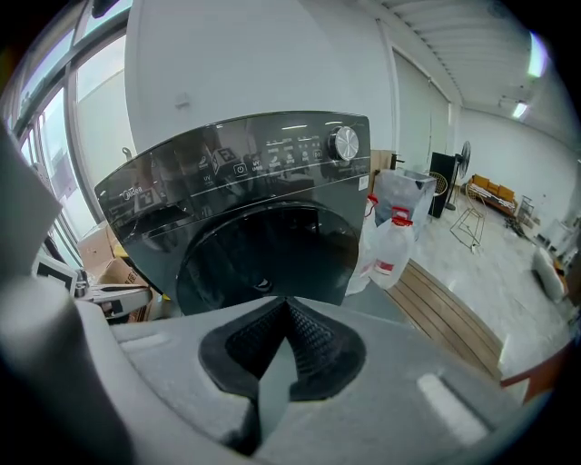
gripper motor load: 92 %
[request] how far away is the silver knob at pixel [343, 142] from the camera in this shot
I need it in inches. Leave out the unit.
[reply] 8.5
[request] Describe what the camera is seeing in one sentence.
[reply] A gripper's jaws point at a black front-loading washing machine in a bright white room, with plastic bags beside it and a fan and a sofa further back.
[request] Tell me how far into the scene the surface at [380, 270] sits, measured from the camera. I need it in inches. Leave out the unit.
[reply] 28.9
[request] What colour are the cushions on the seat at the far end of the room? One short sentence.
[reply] They're orange-brown.
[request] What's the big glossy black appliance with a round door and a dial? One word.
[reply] Washer
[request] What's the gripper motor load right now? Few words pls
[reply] 92 %
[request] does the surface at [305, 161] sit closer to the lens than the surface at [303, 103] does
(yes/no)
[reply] Yes
